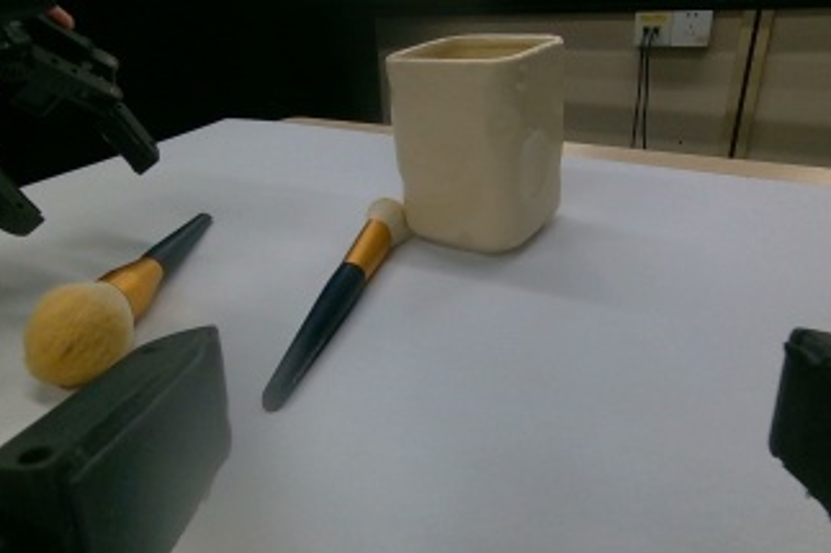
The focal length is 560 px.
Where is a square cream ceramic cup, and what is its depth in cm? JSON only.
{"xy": [477, 142], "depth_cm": 28.9}
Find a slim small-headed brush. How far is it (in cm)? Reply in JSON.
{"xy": [330, 302], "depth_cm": 27.8}
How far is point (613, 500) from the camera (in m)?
0.182
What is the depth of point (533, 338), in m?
0.260
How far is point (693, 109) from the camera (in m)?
1.408
